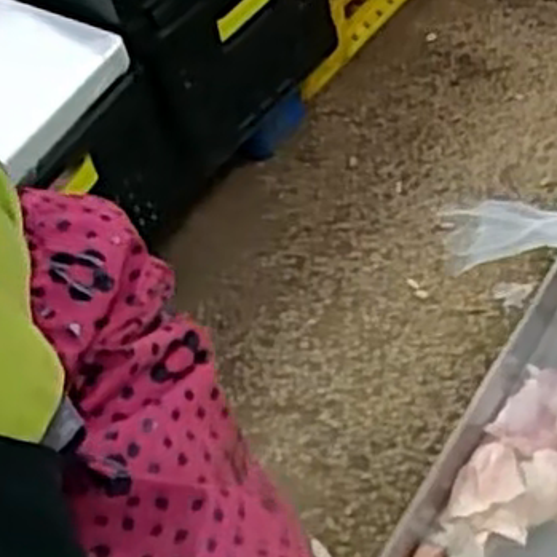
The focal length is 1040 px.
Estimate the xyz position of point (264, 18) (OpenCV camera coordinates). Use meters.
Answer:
(-0.022, -0.397, 1.570)

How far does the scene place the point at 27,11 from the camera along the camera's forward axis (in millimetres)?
1406

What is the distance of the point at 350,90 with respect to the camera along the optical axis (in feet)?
6.298

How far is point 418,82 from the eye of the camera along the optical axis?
6.259 ft

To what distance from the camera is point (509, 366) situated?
59.9 centimetres

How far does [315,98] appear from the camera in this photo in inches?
75.43

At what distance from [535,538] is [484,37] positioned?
1.556 metres

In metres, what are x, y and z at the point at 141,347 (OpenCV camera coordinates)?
(-0.051, 0.025, 0.405)

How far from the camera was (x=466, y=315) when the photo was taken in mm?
1626

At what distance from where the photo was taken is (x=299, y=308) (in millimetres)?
1691

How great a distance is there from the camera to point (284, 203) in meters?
1.821

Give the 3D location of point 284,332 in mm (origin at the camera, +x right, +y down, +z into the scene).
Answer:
(13, 84, 1669)

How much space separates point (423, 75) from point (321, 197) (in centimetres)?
32.4

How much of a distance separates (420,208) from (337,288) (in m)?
0.211

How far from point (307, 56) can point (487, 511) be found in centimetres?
122.8

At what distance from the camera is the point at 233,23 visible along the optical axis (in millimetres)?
1509
